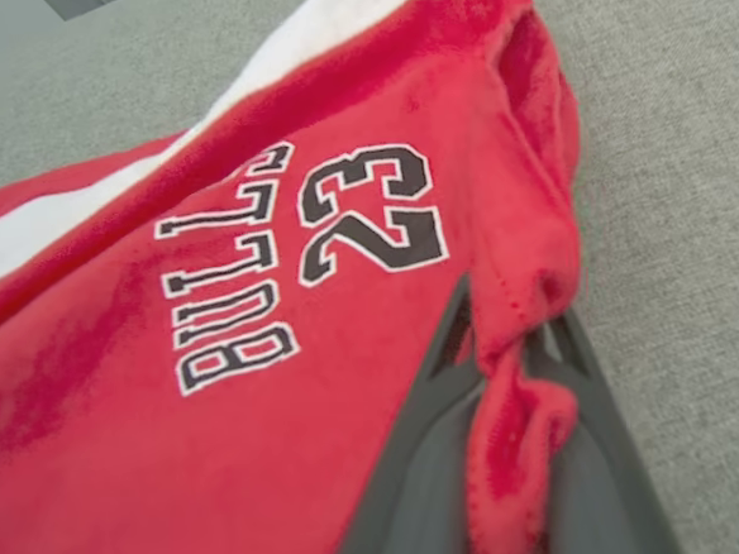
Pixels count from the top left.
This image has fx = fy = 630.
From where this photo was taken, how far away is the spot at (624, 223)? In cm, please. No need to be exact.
14
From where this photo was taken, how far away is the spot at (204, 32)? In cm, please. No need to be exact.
25
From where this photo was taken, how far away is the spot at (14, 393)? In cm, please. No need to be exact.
14
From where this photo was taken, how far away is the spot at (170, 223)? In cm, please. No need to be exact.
15
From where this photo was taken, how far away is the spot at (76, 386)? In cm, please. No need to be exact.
14
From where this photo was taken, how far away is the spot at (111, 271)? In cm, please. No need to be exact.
15
